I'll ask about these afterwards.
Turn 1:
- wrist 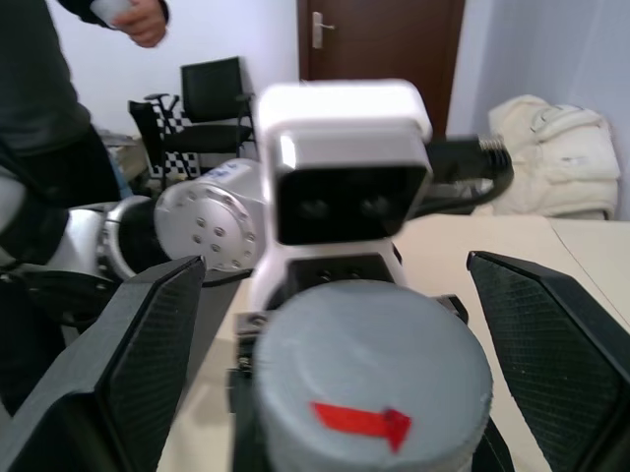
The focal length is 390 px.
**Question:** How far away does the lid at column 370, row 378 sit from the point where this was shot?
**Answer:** 68mm

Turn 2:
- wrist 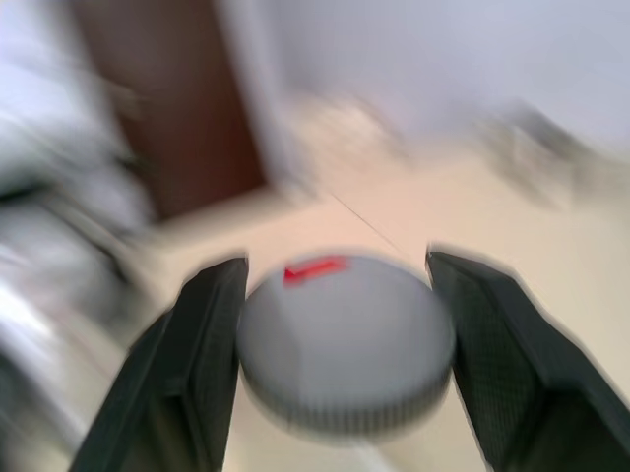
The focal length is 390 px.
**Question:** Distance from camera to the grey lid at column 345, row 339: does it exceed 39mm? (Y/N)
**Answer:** Y

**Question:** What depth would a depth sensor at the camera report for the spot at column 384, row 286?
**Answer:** 91mm

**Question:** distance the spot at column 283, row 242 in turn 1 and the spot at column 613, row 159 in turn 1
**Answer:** 1144mm

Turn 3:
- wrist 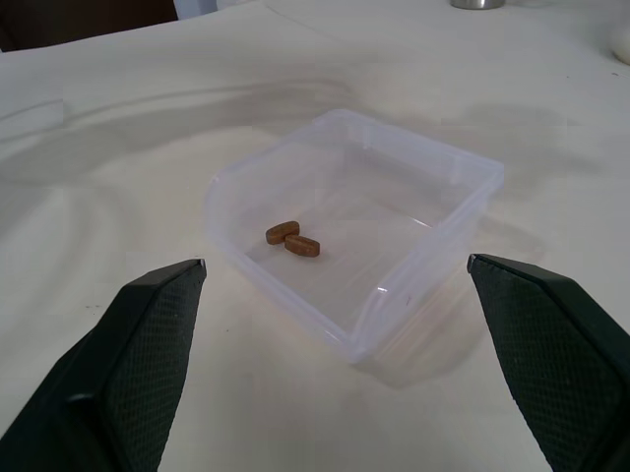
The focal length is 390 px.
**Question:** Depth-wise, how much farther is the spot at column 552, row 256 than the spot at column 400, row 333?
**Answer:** 26mm

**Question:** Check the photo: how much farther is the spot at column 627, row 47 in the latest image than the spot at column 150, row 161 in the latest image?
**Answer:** 53mm

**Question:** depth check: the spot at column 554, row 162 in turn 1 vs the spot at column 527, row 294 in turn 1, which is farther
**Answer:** the spot at column 554, row 162 in turn 1

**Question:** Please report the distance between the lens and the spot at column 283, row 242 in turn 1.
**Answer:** 124mm

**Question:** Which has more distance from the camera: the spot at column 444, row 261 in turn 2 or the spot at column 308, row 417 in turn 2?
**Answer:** the spot at column 444, row 261 in turn 2

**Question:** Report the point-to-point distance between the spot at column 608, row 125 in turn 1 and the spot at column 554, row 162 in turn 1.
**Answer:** 212mm

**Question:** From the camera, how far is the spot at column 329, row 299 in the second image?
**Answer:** 88mm

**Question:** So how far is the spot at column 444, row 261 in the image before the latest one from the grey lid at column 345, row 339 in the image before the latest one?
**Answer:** 32mm

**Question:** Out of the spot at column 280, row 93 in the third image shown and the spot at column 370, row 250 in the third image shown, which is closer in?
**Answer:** the spot at column 370, row 250 in the third image shown

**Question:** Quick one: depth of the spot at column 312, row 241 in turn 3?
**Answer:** 213mm

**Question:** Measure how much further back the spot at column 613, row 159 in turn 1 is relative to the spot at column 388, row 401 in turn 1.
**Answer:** 885mm

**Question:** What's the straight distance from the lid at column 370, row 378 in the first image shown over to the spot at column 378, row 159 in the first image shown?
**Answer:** 52mm

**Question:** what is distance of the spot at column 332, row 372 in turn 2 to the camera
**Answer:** 72mm

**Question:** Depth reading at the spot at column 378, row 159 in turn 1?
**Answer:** 95mm

